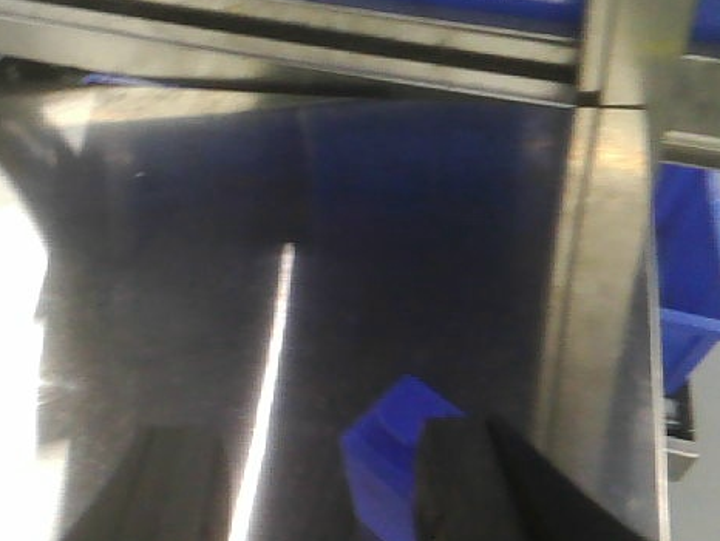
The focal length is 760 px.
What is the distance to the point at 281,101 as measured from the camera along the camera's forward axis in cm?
59.4

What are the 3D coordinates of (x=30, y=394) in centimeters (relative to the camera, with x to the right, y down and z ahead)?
(-18.3, 6.9, 41.7)

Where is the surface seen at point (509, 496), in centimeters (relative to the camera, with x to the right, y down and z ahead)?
(2.0, 3.0, 10.5)

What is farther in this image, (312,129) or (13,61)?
(13,61)

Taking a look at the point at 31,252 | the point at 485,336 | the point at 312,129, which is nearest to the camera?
the point at 485,336

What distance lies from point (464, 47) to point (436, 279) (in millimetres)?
226

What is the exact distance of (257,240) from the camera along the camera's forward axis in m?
0.491

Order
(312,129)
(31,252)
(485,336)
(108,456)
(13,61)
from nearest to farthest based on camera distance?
(108,456), (485,336), (31,252), (312,129), (13,61)

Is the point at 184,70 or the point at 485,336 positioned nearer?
the point at 485,336

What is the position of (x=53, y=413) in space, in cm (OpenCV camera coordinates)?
(-16.6, 7.8, 40.8)

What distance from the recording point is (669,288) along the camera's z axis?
1118 millimetres

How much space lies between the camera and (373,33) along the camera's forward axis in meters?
0.606

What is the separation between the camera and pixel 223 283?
467 mm

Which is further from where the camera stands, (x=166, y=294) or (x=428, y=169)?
(x=428, y=169)

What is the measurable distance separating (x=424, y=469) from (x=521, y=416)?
0.974 ft

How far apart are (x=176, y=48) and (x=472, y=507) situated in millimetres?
551

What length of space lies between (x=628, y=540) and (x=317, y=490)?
0.294 meters

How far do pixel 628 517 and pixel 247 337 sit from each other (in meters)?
0.214

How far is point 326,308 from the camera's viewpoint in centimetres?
44.9

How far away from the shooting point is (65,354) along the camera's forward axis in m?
0.435

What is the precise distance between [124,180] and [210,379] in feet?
0.637

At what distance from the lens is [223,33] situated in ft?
2.011

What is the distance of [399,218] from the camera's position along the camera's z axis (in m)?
0.497
